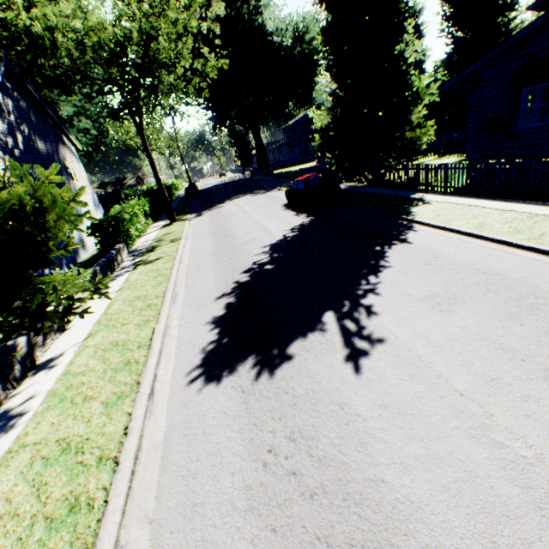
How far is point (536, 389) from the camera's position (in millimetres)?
3412

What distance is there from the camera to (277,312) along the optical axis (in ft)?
21.0

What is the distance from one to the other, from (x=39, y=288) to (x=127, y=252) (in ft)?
32.8

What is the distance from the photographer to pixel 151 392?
492cm

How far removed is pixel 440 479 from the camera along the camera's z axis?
280 cm

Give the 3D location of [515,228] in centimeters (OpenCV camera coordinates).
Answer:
(651, -124, 743)

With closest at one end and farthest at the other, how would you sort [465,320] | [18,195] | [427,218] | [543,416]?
[543,416]
[465,320]
[18,195]
[427,218]

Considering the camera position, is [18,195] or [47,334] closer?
[18,195]

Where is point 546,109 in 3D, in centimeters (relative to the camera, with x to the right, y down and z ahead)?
(1814, -1100, 1828)

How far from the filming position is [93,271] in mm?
10523

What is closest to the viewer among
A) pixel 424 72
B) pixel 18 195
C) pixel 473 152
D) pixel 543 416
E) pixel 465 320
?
pixel 543 416

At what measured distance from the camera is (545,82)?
11.2 meters

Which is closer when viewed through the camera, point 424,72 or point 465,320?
point 465,320

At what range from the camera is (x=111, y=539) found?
2.88m

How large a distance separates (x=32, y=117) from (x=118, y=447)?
2115 cm

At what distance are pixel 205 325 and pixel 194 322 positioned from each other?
411 millimetres

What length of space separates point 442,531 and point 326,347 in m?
2.74

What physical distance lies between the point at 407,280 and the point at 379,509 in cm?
481

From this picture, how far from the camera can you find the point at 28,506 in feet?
11.1

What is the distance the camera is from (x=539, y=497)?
2504 millimetres

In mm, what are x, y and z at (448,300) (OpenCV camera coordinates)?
(3419, 515, 5402)

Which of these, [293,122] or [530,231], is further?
[293,122]

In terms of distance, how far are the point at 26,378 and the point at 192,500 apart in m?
5.34
